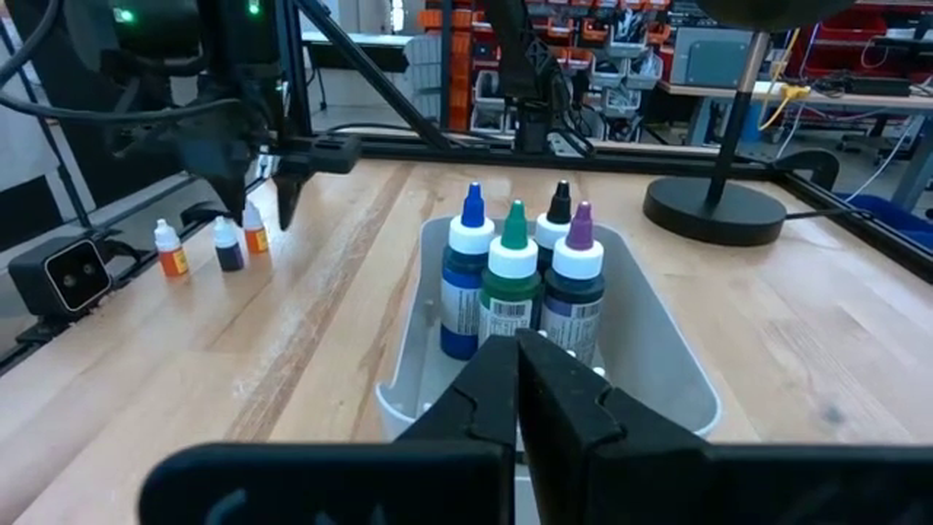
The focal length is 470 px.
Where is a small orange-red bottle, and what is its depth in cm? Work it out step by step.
Pixel: (172, 260)
Edge pixels: (159, 219), (178, 274)
Span in pixels = sqrt((178 - 159)^2 + (274 - 219)^2) = 58 px
Physical span: about 5.0 cm
Depth = focal length * physical span / span in pixels = 470 * 5.0 / 58 = 40.5 cm
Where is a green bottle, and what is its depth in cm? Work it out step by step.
Pixel: (510, 292)
Edge pixels: (483, 272), (539, 274)
Span in pixels = sqrt((539 - 483)^2 + (274 - 272)^2) = 56 px
Physical span: about 3.2 cm
Depth = focal length * physical span / span in pixels = 470 * 3.2 / 56 = 26.9 cm
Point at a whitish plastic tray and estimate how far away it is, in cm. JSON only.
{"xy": [646, 358], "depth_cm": 26.3}
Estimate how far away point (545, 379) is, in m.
0.078
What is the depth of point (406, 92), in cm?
262.4
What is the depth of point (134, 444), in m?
0.254
